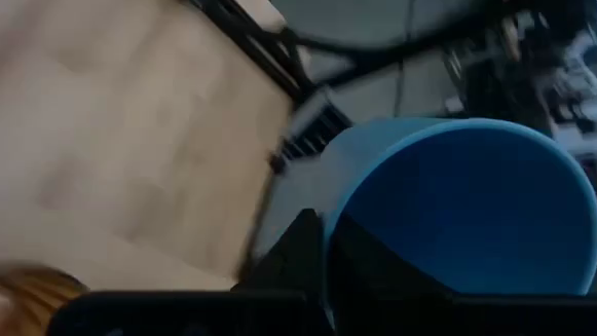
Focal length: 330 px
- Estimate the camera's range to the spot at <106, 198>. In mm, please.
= 469
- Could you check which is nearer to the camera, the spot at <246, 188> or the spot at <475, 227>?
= spot at <475, 227>
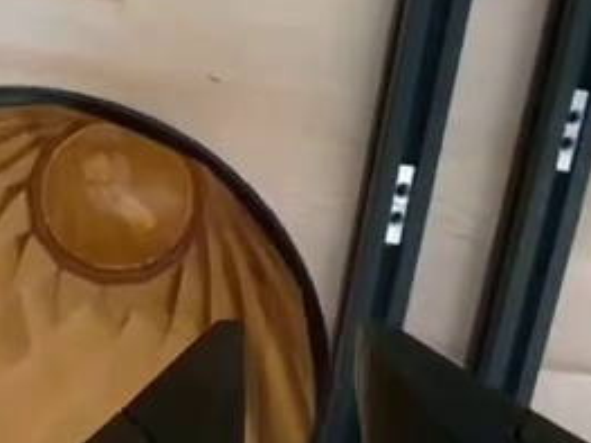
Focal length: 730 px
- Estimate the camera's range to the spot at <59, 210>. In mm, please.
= 254
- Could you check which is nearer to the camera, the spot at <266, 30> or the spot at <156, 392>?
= spot at <156, 392>
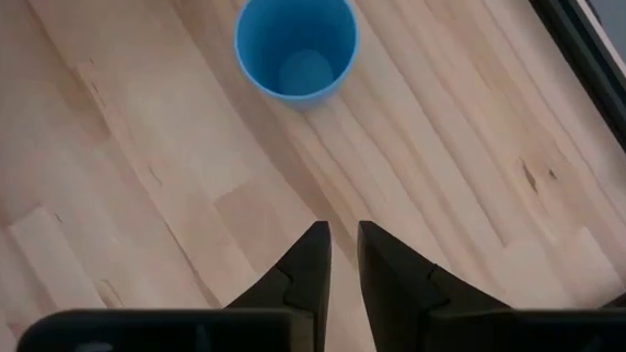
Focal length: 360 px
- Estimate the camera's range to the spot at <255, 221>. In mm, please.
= 328
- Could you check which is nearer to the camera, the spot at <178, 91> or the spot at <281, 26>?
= spot at <281, 26>
